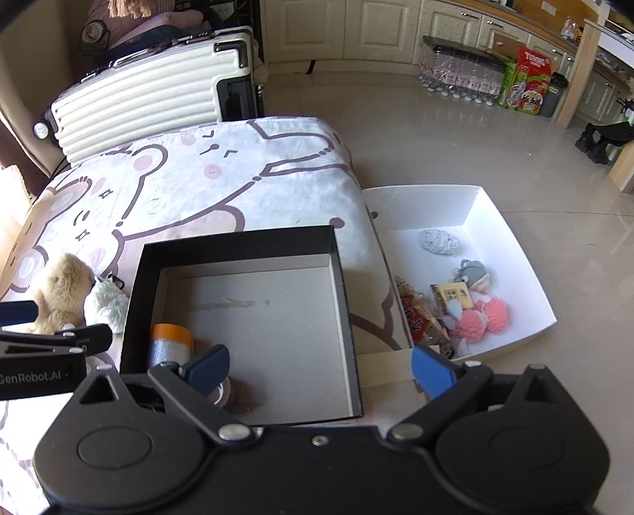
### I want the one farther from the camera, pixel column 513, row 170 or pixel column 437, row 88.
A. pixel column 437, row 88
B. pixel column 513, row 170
A

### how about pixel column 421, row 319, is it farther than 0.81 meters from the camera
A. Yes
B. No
B

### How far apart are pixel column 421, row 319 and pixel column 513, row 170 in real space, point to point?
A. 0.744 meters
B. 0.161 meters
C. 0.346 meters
A

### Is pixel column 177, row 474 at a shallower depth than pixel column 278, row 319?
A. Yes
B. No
A

